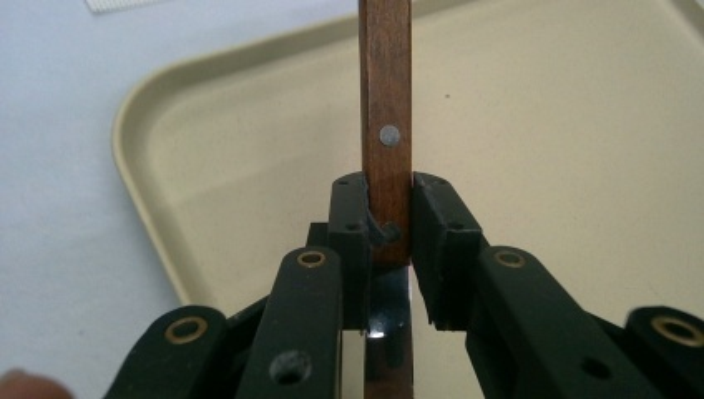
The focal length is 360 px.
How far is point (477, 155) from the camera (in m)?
0.176
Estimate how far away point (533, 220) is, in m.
0.172
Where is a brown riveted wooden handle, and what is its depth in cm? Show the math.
Pixel: (394, 200)
Opposite edges: (362, 133), (410, 133)
Apparent size = 410 - 362 = 48 px
Real size: about 1.3 cm
Depth = focal length * real size / apparent size = 360 * 1.3 / 48 = 9.8 cm
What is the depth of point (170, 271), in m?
0.114
